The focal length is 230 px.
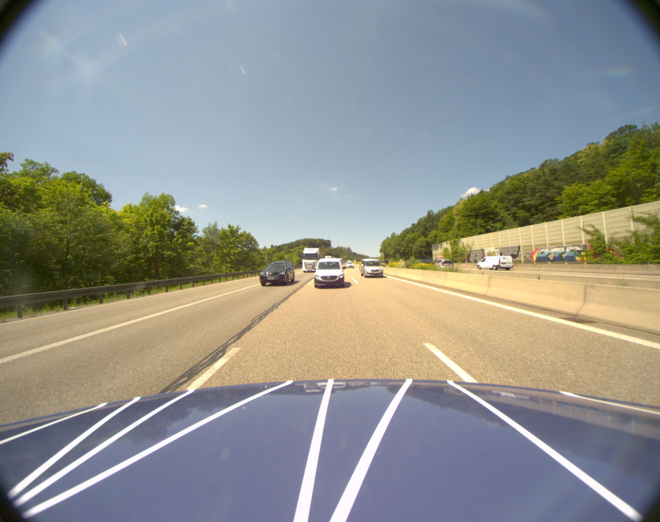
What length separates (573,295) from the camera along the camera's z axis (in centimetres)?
598

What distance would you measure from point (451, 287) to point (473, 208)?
43.9m

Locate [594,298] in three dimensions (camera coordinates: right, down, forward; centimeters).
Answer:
(624, 83, 549)

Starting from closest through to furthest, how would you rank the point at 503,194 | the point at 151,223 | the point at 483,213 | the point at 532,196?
the point at 151,223 → the point at 483,213 → the point at 532,196 → the point at 503,194

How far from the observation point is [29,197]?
61.3 ft

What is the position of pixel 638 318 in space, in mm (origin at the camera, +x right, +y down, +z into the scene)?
(6190, 1109, 4673)

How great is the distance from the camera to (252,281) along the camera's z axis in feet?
70.4

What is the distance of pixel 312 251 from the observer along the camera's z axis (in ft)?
122

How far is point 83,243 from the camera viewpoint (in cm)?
1559

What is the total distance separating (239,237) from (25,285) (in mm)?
25226

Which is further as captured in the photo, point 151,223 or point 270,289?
point 151,223

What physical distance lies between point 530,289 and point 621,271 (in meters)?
21.8

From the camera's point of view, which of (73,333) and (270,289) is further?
(270,289)

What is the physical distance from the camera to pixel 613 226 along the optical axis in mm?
21581

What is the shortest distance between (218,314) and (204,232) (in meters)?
33.2

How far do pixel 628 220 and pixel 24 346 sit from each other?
121 ft

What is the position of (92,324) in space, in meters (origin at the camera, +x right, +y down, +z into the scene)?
(-7.00, 1.78, 6.81)

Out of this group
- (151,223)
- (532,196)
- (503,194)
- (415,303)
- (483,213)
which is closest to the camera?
(415,303)

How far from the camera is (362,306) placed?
8.50 meters

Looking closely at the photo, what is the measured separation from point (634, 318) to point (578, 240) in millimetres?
28735

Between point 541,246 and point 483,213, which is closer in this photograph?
point 541,246

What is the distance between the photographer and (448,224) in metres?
57.7

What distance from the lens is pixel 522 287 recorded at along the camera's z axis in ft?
25.1
